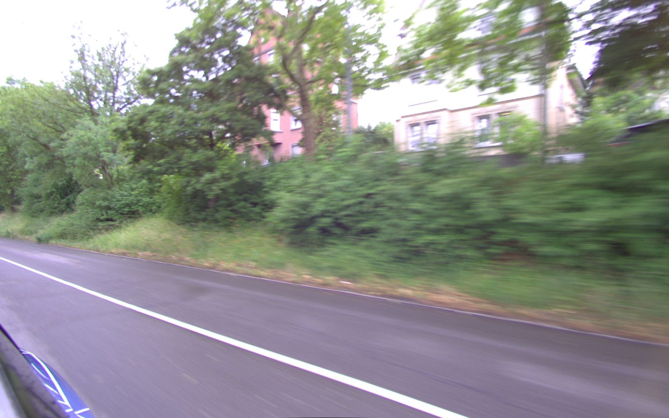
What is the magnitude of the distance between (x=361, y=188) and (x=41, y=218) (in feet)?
103

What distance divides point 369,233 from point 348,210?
29.9 inches

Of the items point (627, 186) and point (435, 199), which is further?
point (435, 199)

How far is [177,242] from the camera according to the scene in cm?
1387

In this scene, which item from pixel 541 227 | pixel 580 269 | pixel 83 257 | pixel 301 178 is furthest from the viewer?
pixel 83 257

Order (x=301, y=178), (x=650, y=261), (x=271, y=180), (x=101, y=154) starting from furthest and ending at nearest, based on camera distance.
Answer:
(x=101, y=154)
(x=271, y=180)
(x=301, y=178)
(x=650, y=261)

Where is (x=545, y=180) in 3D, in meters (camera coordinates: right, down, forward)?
(4.17, -0.50, 6.71)

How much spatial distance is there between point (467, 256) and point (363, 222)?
2.43m

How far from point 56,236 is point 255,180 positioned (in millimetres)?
16806

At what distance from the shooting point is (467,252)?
648cm

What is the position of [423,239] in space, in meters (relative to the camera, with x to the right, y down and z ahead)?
(1.83, 0.60, 6.74)

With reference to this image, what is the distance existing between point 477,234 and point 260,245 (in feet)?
21.7

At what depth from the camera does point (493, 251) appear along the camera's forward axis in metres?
6.28

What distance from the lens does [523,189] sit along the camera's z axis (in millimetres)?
7530

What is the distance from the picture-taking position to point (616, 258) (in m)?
5.20

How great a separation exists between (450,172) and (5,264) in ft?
48.4

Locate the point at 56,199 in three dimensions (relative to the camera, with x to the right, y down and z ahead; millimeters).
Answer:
(-21791, -689, 27776)

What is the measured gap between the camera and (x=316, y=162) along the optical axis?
11529 millimetres

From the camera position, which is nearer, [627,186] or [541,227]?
[627,186]

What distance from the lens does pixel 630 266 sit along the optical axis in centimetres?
503

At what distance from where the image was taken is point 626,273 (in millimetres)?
5196

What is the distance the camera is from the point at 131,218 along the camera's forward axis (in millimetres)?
18697

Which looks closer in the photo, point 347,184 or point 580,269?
point 580,269
